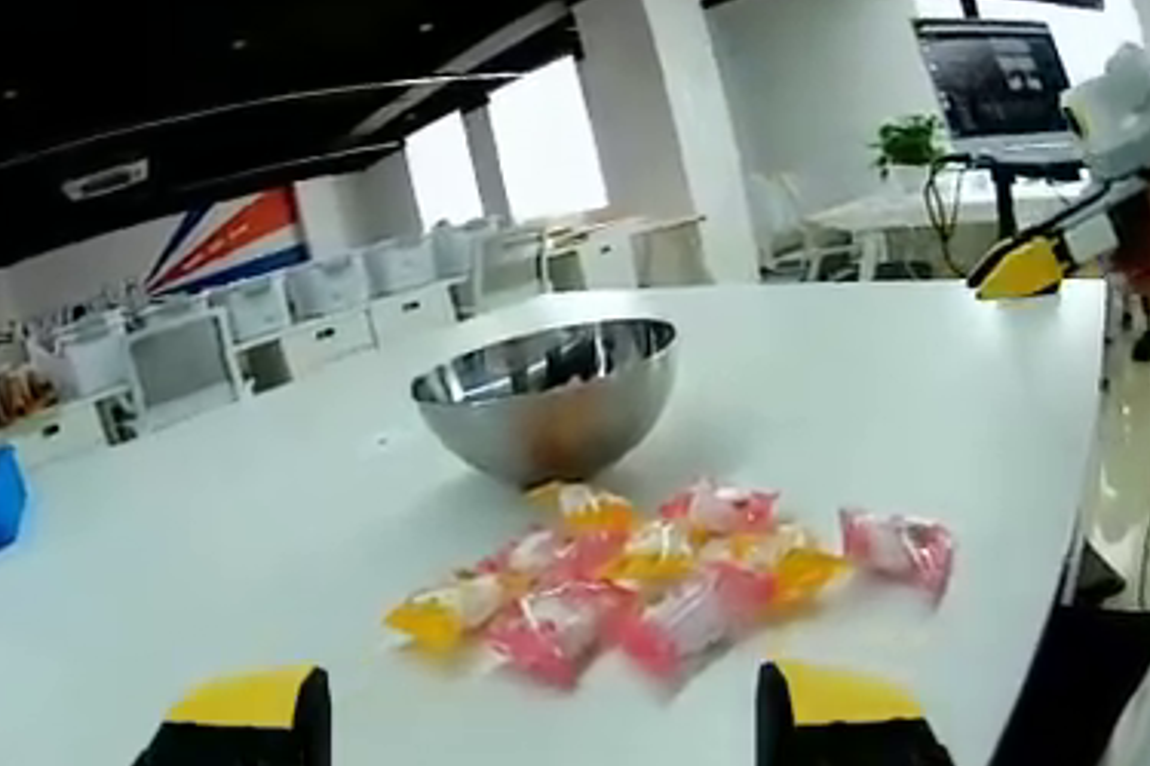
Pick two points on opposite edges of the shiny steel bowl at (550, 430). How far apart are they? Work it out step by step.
True span ~ 16.2 cm
Edges: (426, 424), (669, 388)
Span in pixels = sqrt((669 - 426)**2 + (424 - 388)**2) = 246 px
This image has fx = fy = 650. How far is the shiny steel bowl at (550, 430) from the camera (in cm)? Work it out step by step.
Depth = focal length * true span / span in pixels = 650 * 16.2 / 246 = 42.8 cm
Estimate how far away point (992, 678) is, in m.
0.178
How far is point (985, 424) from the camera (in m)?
0.373
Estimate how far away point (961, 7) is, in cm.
84.1
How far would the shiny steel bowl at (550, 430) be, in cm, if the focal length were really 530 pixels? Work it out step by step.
Depth = focal length * true span / span in pixels = 530 * 16.2 / 246 = 34.9 cm
